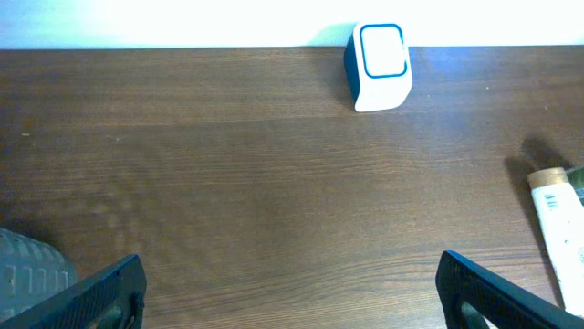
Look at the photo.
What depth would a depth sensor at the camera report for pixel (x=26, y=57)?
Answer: around 465 mm
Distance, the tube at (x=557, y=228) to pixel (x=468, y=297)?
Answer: around 516 mm
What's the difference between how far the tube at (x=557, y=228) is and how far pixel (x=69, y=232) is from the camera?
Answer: around 61 mm
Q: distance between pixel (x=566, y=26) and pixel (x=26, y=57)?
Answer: around 971 mm
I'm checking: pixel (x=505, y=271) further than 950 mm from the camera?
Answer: no
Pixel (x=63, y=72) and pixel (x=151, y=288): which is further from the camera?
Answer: pixel (x=63, y=72)
